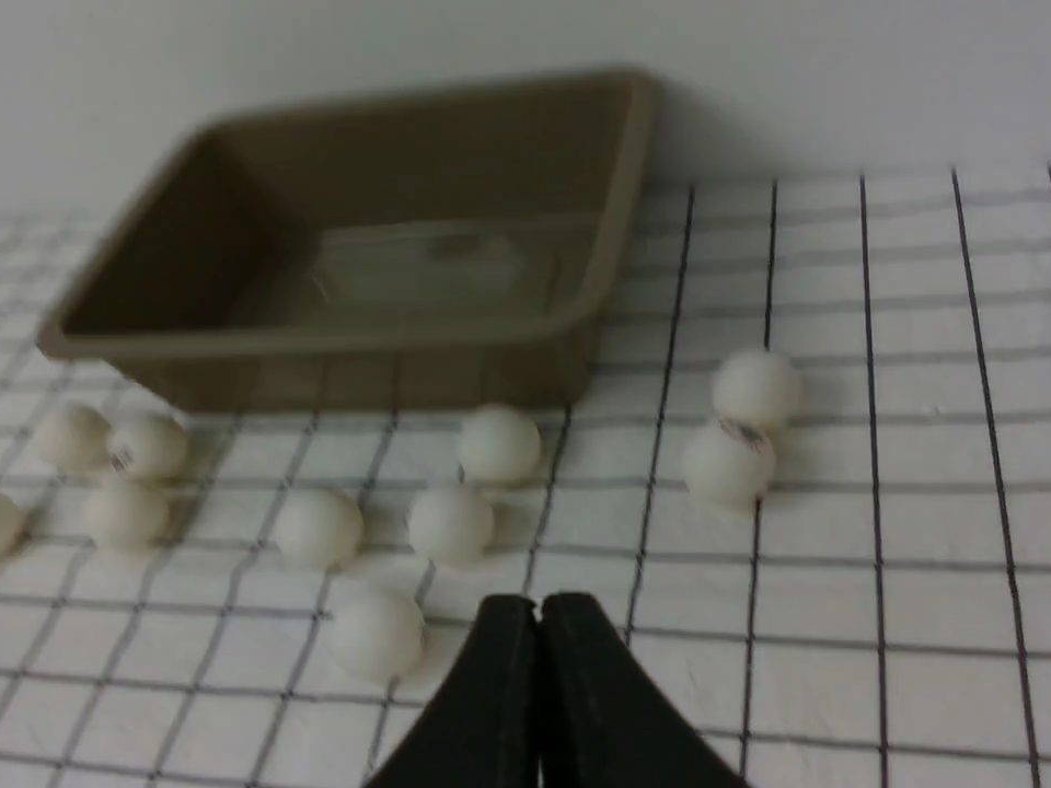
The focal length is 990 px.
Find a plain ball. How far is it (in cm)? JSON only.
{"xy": [322, 518], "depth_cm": 49.3}
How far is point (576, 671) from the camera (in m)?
0.095
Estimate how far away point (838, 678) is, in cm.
38.9
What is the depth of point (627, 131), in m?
0.523
